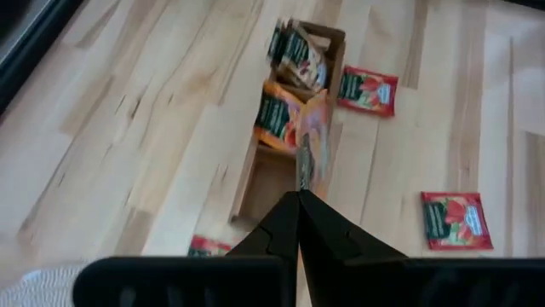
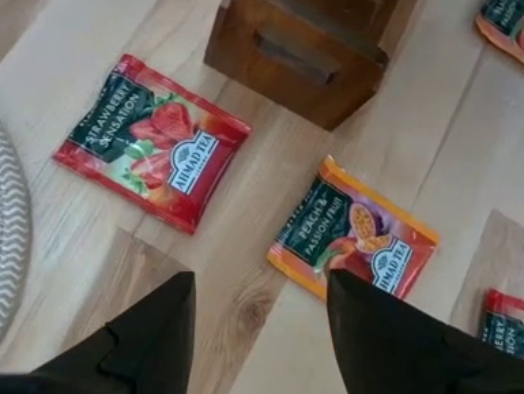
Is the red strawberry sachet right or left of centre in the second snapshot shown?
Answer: left
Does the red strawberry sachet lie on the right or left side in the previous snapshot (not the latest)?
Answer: right
